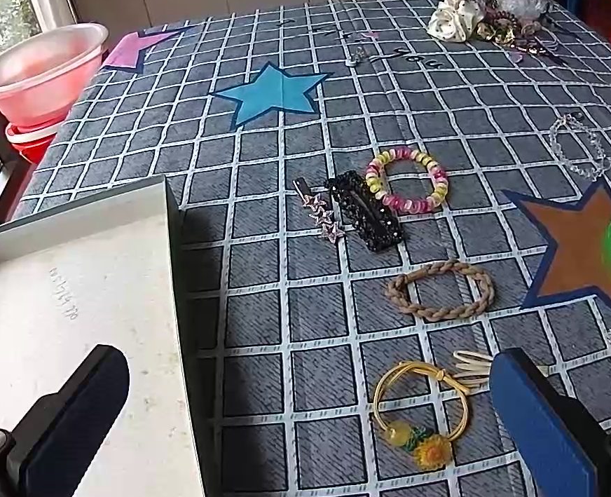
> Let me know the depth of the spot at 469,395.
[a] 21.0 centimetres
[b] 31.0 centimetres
[a]
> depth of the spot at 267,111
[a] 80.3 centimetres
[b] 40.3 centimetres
[b]
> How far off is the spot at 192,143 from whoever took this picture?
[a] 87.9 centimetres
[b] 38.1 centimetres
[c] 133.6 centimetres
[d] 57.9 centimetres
[b]
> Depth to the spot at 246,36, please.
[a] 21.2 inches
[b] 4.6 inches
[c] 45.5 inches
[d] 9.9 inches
[a]
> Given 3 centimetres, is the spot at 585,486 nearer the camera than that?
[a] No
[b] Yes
[a]
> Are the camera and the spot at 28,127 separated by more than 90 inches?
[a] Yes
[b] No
[b]
